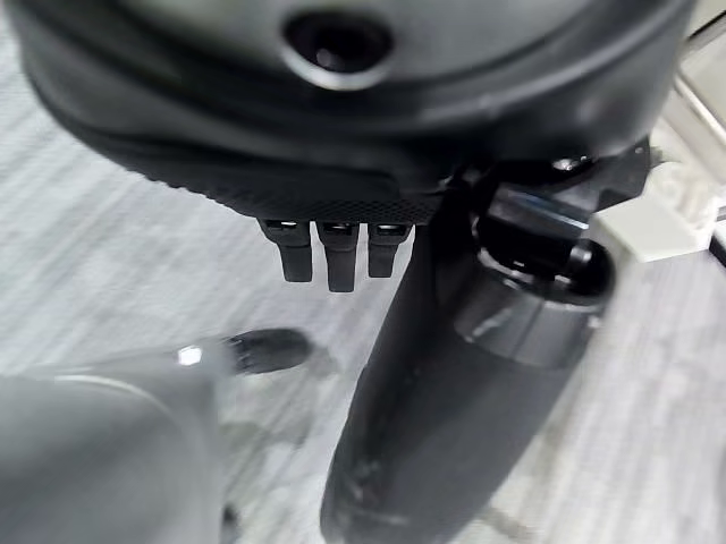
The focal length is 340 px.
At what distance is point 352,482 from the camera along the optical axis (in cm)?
8.8

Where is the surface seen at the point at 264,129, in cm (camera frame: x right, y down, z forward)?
(-1.7, -2.3, 5.2)

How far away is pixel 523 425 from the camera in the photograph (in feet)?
0.23

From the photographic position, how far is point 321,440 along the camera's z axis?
60.7 centimetres

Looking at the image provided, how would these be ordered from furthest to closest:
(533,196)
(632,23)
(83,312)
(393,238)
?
(83,312) > (393,238) > (533,196) > (632,23)

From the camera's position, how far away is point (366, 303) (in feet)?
2.20

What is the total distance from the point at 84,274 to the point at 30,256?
7.2 cm

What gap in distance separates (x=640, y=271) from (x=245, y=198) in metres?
1.14

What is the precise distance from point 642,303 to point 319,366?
34.60 inches

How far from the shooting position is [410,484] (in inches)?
3.08

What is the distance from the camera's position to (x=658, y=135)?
792 mm

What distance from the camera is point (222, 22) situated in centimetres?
4.1

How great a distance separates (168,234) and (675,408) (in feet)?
4.20

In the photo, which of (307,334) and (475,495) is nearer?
(475,495)

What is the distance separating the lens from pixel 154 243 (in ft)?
1.82

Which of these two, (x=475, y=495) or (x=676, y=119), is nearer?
(x=475, y=495)

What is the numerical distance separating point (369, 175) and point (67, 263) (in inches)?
25.33

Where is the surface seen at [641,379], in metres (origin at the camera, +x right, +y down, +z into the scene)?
(0.678, 0.244, 0.904)

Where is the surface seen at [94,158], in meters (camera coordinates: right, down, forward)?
(-0.442, -0.197, 0.541)

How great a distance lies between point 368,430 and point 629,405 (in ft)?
3.44

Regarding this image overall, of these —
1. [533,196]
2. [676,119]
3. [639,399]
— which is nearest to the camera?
[533,196]

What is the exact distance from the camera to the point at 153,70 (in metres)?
0.04

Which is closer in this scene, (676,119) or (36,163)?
(36,163)
